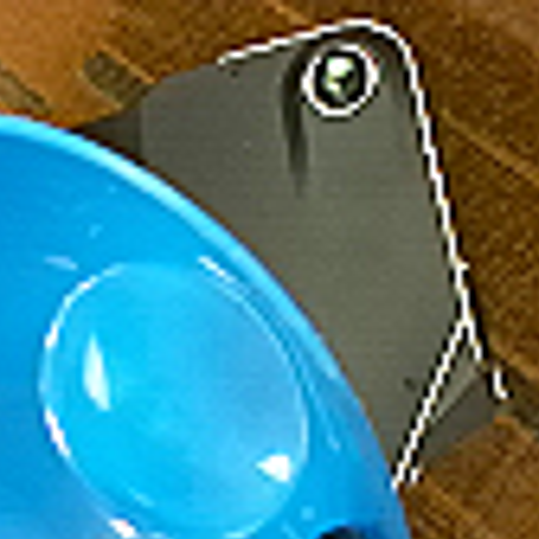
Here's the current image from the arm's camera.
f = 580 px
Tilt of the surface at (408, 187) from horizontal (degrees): 14°
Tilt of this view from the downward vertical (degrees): 18°
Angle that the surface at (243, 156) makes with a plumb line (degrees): 77°
